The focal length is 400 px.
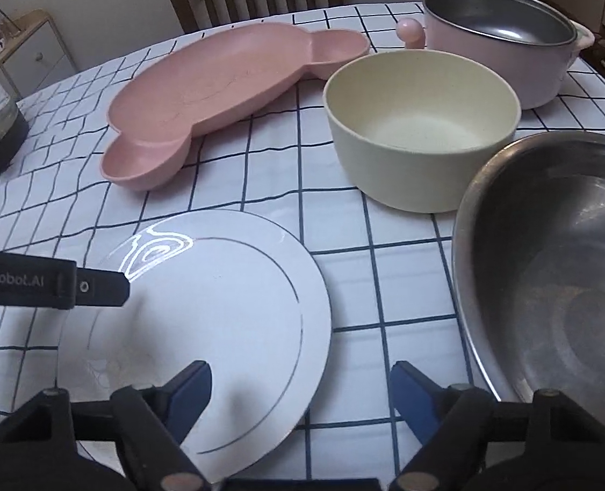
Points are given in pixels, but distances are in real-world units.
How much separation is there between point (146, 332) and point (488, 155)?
0.203 meters

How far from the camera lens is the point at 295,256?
21.9cm

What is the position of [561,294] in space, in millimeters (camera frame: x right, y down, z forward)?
(137, 23, 179)

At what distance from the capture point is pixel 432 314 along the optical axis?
0.188 meters

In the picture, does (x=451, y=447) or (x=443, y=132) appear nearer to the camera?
(x=451, y=447)

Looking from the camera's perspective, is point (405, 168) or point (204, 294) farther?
point (204, 294)

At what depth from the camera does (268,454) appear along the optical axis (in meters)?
0.160

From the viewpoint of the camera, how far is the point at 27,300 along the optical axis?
125 millimetres

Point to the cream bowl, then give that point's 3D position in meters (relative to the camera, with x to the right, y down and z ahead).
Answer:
(418, 130), at (0.080, -0.081, 0.265)

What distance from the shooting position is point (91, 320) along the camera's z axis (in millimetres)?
219

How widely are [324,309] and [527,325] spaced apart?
104 mm

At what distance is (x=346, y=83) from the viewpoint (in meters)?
0.234

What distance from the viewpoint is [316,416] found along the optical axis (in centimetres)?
16.8

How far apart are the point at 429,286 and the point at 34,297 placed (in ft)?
0.596

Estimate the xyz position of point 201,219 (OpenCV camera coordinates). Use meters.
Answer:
(-0.063, -0.017, 0.248)

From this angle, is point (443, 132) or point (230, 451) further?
point (443, 132)

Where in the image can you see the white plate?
[224,318]

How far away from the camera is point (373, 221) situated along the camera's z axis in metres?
0.227

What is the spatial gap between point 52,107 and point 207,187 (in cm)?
33.3
